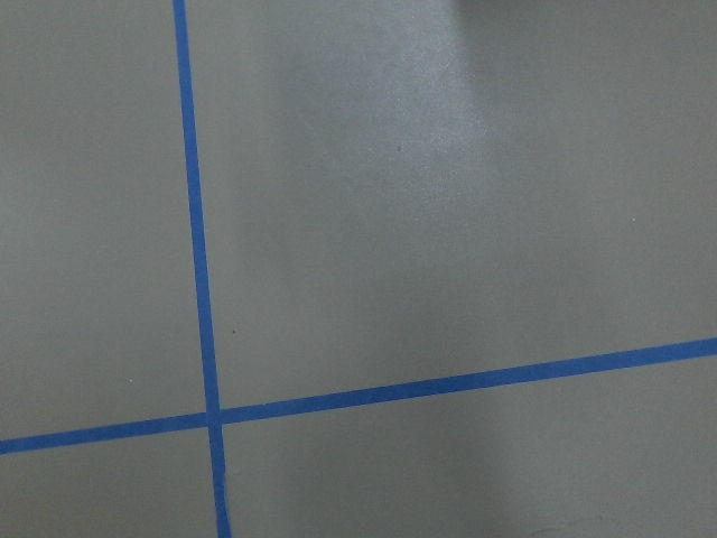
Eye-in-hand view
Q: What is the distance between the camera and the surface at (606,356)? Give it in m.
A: approximately 0.326 meters
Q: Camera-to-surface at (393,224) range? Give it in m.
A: approximately 0.361 meters
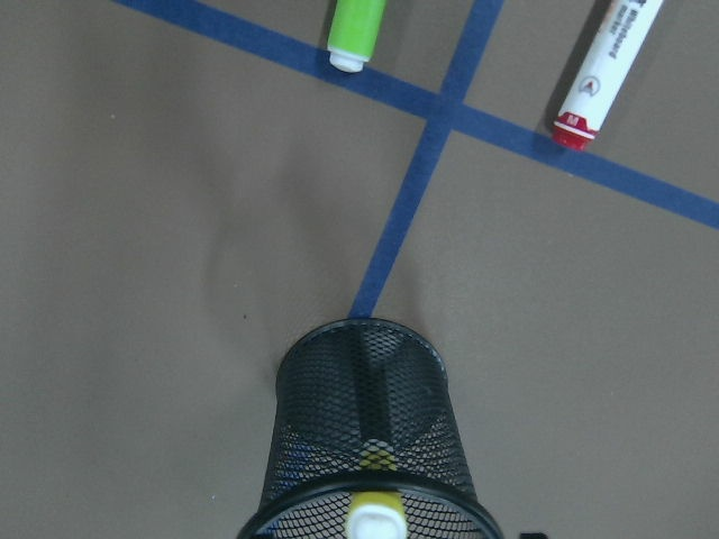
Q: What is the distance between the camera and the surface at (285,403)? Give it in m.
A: approximately 0.215 meters
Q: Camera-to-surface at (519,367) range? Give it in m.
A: approximately 0.250 meters
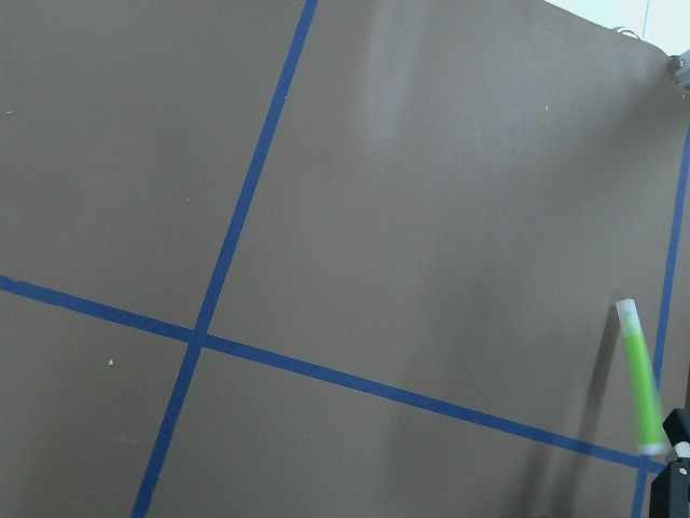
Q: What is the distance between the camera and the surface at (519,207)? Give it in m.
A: approximately 0.452 meters
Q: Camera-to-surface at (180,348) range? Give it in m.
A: approximately 0.374 meters
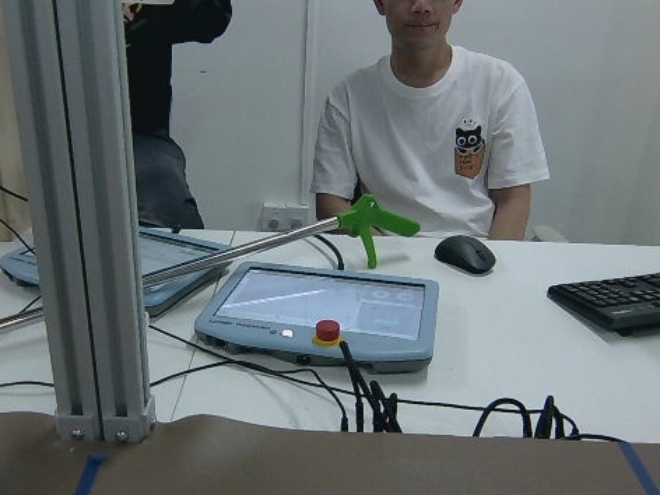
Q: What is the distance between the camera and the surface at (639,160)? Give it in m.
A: approximately 2.419 meters
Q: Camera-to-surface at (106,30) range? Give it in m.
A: approximately 0.374 meters
